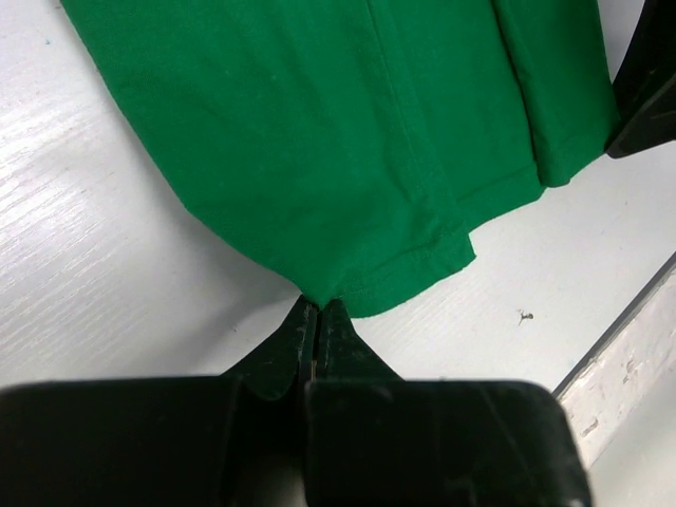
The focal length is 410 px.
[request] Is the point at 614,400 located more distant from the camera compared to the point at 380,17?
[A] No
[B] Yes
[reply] [B] Yes
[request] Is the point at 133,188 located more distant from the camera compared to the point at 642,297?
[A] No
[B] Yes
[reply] [A] No
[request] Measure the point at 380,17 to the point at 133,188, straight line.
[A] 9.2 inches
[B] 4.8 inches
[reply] [B] 4.8 inches
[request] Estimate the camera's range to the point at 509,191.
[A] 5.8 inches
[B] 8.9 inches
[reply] [B] 8.9 inches
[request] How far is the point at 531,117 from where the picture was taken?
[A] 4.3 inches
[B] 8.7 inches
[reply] [B] 8.7 inches
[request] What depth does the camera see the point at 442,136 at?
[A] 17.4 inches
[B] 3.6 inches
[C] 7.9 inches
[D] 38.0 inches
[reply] [C] 7.9 inches
